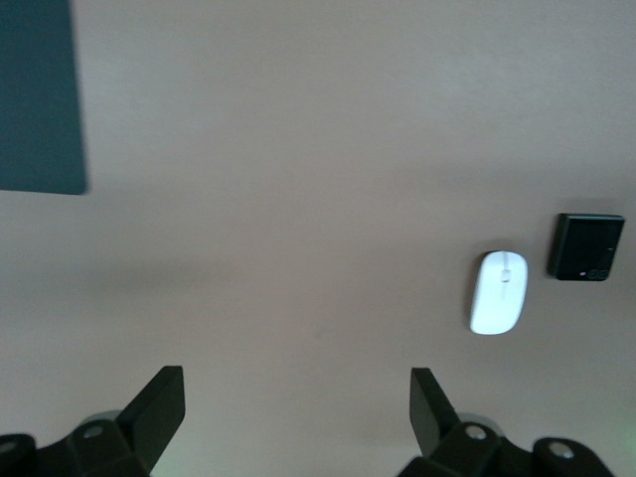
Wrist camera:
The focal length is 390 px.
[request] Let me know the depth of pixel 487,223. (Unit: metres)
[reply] 0.465 m.
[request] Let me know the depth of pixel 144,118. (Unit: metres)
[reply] 0.412 m.
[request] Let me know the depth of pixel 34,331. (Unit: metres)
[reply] 0.474 m.
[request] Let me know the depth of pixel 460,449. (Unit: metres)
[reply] 0.100 m.
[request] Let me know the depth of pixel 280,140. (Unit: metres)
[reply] 0.426 m.
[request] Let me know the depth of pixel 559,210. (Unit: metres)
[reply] 0.465 m.
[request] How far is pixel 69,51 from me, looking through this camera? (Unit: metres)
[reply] 0.389 m.
